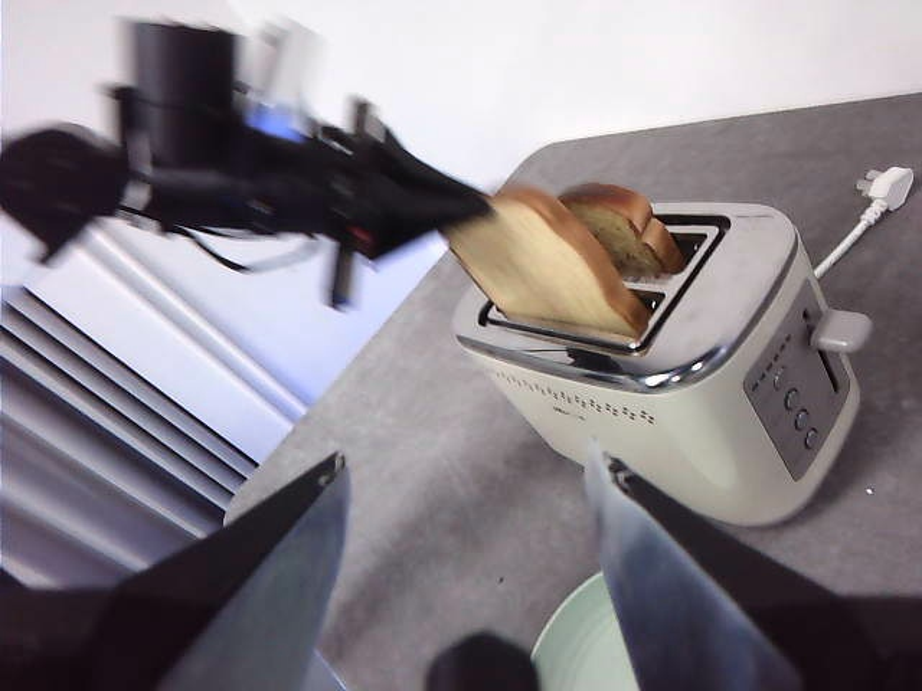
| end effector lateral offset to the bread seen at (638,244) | 113 mm to the right |
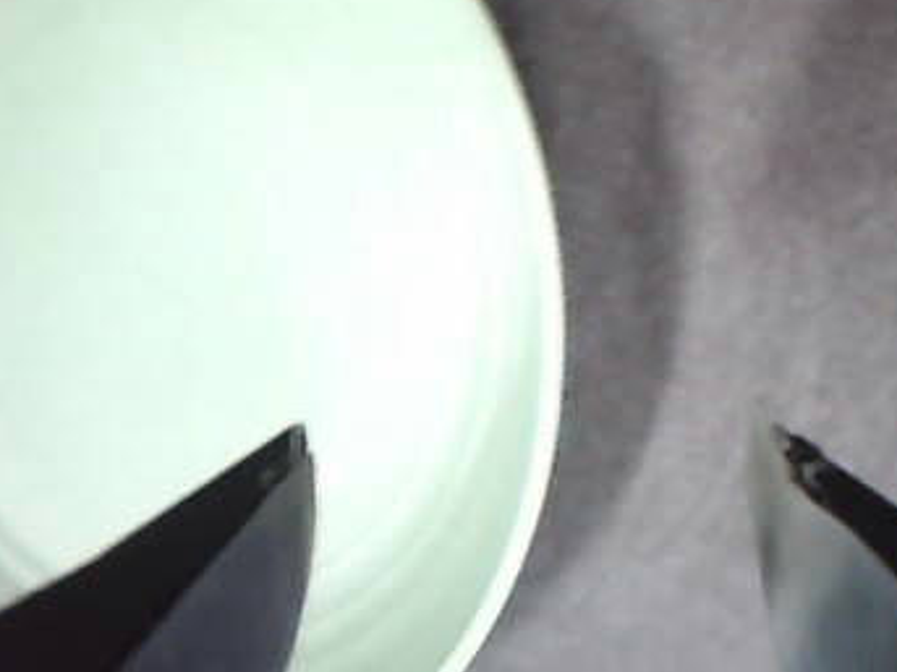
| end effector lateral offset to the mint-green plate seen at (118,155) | 84 mm to the left |
